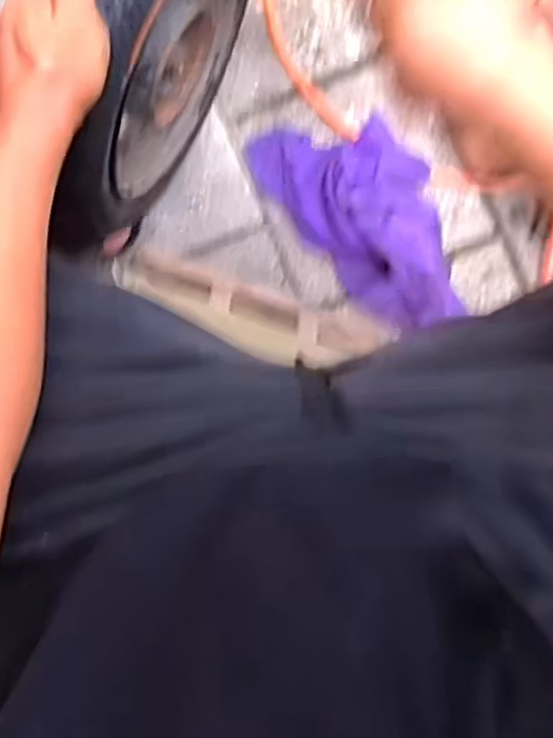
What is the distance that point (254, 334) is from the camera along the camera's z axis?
2.027 ft

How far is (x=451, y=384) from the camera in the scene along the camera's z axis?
453mm

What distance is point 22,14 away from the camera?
0.416 metres

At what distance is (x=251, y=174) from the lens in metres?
0.834

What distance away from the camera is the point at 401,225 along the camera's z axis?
0.823 meters

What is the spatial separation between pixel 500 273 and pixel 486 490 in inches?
19.76

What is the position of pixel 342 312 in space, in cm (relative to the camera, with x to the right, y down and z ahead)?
(7.7, -7.7, 88.7)

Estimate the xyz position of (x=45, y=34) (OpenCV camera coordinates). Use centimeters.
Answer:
(-14.6, -21.0, 41.2)

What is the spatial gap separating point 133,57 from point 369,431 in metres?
0.301

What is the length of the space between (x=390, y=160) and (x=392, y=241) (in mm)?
93

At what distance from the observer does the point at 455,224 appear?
0.862 m

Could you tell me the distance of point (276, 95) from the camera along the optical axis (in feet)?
2.632

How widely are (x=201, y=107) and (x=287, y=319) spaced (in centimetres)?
25.9

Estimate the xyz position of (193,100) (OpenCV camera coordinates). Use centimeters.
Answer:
(-9.1, -29.4, 74.1)

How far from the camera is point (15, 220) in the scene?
14.96 inches

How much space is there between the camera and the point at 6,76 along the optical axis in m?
0.427
